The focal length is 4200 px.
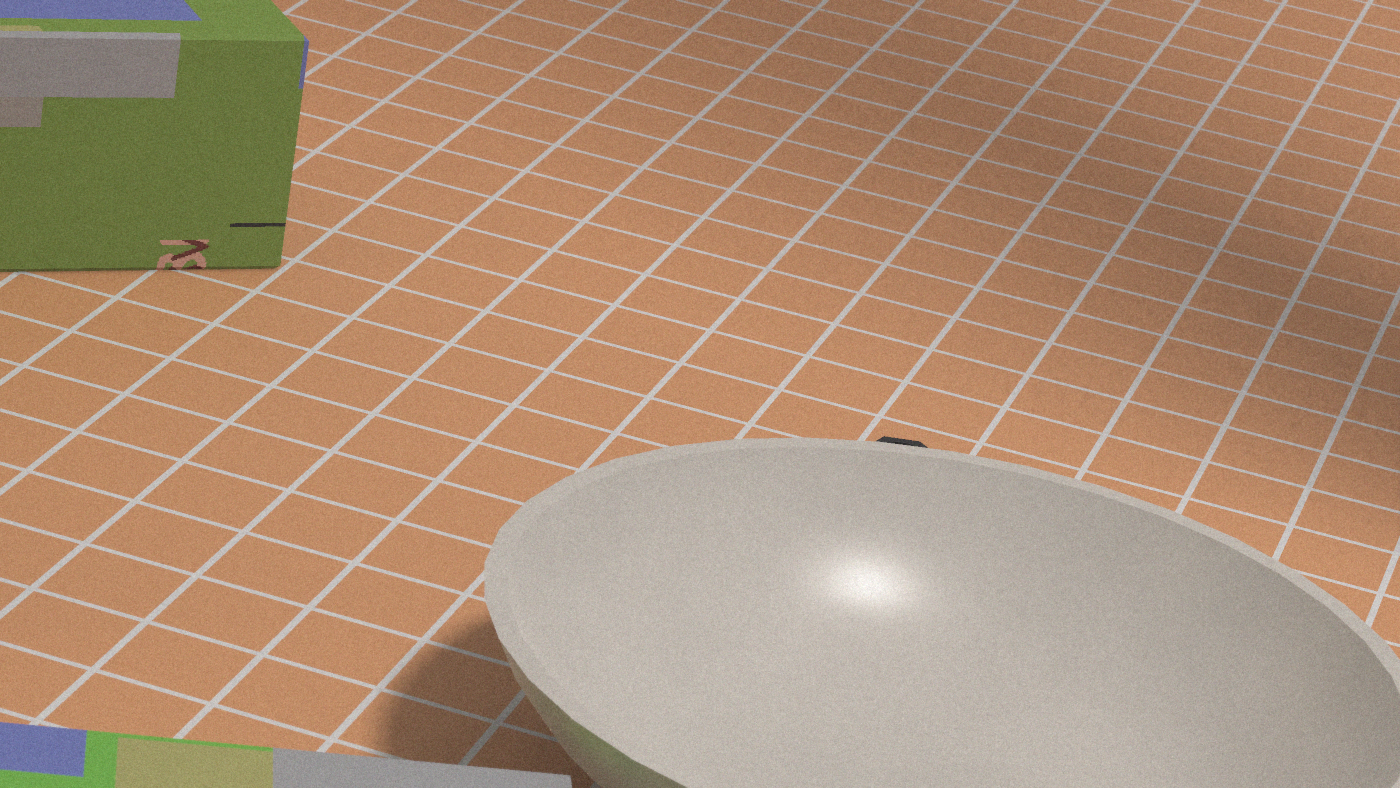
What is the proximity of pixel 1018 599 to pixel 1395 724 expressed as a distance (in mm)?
64

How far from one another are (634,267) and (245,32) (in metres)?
0.083

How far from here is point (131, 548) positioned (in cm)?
57.2

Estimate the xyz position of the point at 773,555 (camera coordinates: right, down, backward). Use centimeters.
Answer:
(1.0, 2.2, -56.7)

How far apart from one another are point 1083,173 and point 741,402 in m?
0.149

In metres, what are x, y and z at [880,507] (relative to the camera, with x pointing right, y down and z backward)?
(0.025, 0.015, -0.574)

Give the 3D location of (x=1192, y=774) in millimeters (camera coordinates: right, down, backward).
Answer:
(64, 49, -545)

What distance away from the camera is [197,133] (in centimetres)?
65.7

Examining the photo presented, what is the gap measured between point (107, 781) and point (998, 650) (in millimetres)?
145

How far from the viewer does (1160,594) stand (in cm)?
56.6

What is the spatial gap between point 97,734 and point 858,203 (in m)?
0.293

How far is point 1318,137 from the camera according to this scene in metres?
0.823

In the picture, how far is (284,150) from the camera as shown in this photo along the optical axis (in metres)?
0.664

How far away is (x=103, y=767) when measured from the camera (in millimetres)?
472

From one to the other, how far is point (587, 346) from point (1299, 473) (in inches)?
4.49

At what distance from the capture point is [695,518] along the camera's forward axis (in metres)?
0.562

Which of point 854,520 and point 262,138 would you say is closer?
point 854,520

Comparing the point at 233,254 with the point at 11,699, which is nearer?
the point at 11,699

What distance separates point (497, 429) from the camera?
24.75 inches

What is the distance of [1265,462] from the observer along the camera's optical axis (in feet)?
2.180

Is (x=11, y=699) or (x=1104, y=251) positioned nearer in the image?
(x=11, y=699)

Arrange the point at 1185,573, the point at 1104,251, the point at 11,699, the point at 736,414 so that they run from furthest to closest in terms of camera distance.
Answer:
the point at 1104,251, the point at 736,414, the point at 1185,573, the point at 11,699

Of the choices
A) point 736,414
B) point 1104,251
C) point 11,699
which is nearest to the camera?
point 11,699
